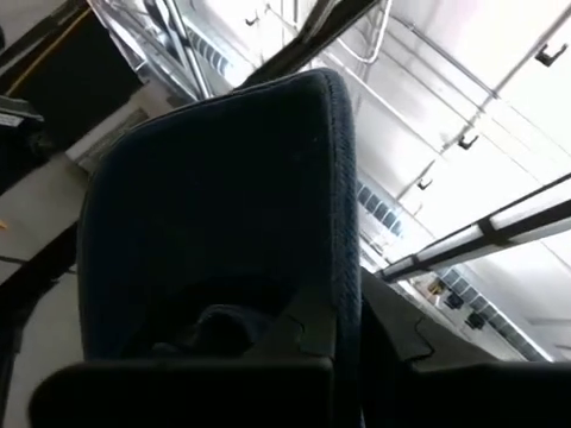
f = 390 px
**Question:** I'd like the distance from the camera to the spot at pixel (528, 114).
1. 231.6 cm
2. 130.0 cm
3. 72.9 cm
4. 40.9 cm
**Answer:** 1. 231.6 cm

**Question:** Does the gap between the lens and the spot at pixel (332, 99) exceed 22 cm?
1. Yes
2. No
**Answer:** 2. No

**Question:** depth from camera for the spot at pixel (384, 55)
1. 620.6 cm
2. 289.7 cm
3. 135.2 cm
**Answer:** 2. 289.7 cm

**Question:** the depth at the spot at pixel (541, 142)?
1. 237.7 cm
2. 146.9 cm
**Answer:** 1. 237.7 cm

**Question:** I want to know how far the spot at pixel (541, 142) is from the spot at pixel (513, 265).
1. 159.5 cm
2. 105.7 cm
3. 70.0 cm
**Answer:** 1. 159.5 cm

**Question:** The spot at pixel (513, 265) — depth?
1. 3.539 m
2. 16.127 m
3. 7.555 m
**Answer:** 1. 3.539 m

